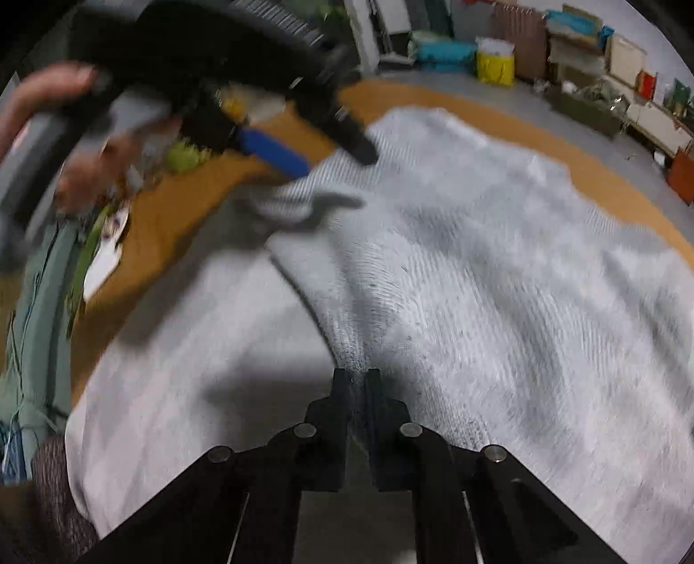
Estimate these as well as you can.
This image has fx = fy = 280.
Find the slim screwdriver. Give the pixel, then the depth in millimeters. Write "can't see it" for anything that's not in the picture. can't see it
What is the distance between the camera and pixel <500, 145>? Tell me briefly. Looks like 196 mm.
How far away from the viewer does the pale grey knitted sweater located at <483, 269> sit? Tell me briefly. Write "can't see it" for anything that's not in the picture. It's about 129 mm away.
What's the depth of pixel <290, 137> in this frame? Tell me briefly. It's about 306 mm away.
